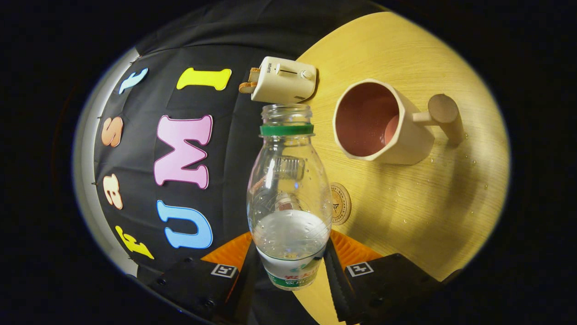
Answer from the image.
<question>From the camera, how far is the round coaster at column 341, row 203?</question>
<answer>The depth is 25.6 centimetres.</answer>
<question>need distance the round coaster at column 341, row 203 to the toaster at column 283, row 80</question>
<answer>Approximately 35.4 centimetres.</answer>
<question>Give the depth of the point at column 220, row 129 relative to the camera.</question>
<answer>Approximately 61.0 centimetres.</answer>
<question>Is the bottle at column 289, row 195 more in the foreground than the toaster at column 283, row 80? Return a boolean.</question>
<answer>true</answer>
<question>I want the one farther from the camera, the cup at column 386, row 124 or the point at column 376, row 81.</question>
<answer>The cup at column 386, row 124 is the more distant one.</answer>
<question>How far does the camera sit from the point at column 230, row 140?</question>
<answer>It's about 62.2 centimetres away.</answer>
